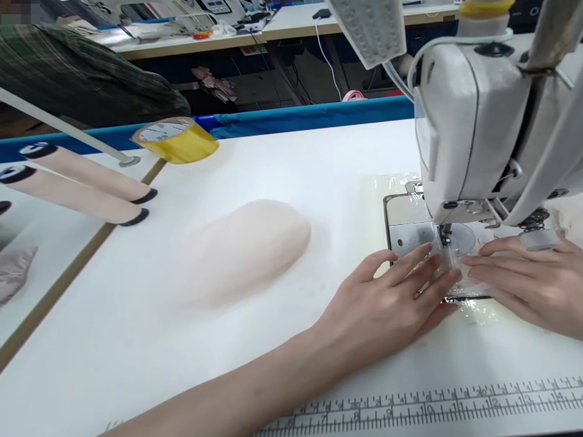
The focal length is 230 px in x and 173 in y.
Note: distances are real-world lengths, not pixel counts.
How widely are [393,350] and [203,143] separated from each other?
0.509 meters

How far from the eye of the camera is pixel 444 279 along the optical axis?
0.600 feet

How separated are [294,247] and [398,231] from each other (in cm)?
12.3

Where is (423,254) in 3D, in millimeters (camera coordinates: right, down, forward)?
(118, 48, 193)

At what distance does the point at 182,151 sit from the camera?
503 millimetres

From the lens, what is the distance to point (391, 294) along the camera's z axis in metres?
0.162

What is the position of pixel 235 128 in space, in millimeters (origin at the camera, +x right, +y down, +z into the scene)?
(-113, -273, 638)

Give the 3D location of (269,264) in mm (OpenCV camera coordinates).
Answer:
(-20, 67, 290)

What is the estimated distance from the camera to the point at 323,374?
0.167 m

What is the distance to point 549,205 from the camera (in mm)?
163

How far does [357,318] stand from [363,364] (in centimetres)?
4.1

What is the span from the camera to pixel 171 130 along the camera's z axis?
543 millimetres

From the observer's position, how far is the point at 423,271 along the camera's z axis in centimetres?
18.9

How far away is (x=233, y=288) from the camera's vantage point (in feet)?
0.992

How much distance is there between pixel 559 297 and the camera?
0.091 m
